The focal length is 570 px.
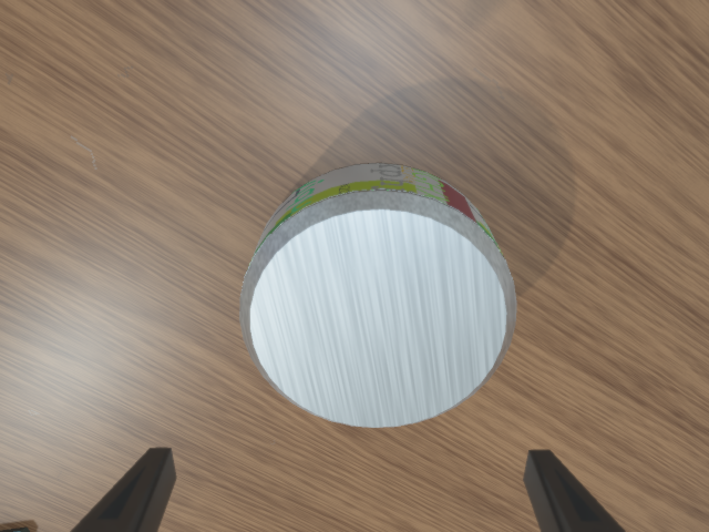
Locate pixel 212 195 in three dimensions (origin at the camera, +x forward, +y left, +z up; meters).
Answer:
(0.189, 0.048, 0.024)

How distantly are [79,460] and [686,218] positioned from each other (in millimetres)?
257

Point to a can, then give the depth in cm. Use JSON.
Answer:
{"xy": [377, 297], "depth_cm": 16.5}

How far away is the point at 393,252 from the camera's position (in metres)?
0.159

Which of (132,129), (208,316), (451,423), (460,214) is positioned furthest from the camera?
(451,423)

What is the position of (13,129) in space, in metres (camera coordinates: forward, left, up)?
(0.180, 0.108, 0.043)

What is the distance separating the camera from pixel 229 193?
0.189 metres

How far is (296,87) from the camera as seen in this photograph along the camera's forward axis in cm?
17.3

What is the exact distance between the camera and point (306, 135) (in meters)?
0.180

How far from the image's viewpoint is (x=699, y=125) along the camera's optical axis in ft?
0.579

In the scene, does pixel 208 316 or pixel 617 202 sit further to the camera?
pixel 208 316

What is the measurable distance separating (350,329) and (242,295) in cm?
3.4

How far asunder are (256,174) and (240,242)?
2.5cm

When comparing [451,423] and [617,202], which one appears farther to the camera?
[451,423]

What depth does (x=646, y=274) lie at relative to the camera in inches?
7.88

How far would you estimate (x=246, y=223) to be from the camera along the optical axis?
0.634 ft

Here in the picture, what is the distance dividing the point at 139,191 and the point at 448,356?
0.376 ft

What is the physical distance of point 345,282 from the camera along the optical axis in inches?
6.43
